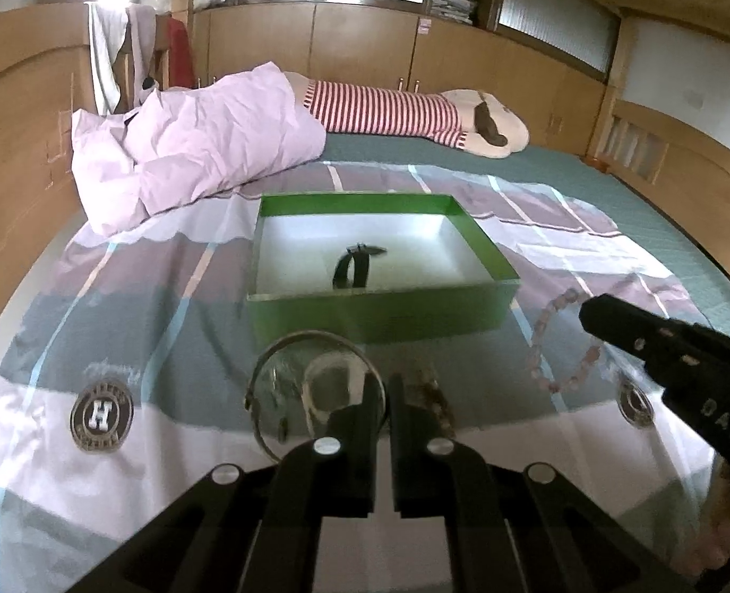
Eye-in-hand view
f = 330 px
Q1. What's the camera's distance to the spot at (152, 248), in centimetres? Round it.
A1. 41 centimetres

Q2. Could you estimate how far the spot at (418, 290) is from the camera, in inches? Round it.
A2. 11 inches

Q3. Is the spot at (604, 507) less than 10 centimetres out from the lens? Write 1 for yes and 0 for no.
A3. 0

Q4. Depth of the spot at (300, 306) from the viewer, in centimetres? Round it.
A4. 28 centimetres

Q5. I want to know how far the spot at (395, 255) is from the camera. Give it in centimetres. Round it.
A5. 45 centimetres

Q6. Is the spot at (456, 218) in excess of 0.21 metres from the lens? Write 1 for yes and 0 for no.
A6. 1

